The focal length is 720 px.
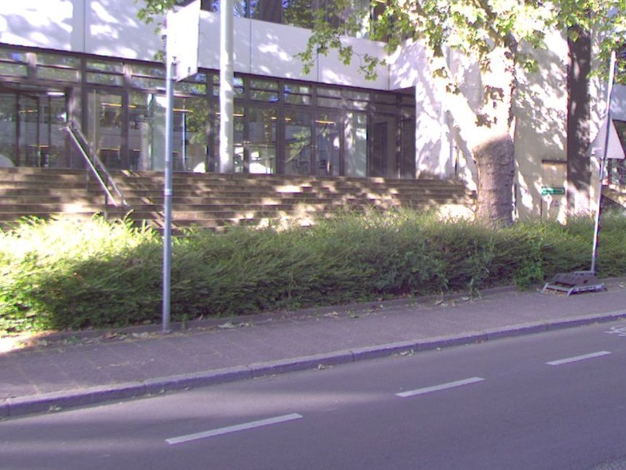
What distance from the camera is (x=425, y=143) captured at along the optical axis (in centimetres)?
2438

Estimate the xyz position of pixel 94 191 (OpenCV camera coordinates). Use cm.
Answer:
(-455, -91, 1603)

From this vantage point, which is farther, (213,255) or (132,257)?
(213,255)

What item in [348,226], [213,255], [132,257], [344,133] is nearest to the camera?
[132,257]

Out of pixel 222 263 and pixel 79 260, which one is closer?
pixel 79 260

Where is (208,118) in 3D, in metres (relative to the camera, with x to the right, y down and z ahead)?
(-3.19, -3.48, 22.90)

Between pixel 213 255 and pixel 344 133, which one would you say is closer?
pixel 213 255

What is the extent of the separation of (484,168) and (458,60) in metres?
11.5

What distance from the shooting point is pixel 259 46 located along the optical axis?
921 inches

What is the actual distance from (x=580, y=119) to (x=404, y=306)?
17238mm

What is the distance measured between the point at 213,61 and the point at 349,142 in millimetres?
6451

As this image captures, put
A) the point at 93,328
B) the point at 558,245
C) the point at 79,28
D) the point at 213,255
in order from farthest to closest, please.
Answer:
the point at 79,28
the point at 558,245
the point at 213,255
the point at 93,328

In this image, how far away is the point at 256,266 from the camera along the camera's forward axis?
31.3 feet

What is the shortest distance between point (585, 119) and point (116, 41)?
1567 cm

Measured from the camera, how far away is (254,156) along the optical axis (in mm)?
27234

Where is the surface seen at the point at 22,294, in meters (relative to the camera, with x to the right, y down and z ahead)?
(-2.96, 0.58, 7.99)

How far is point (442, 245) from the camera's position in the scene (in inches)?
440

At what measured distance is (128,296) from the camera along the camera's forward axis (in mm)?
8548

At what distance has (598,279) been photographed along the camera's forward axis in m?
12.0

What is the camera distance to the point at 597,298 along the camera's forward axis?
11.0m

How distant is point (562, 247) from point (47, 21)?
15.0 m

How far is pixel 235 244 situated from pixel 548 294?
16.5ft

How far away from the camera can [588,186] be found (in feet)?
81.8
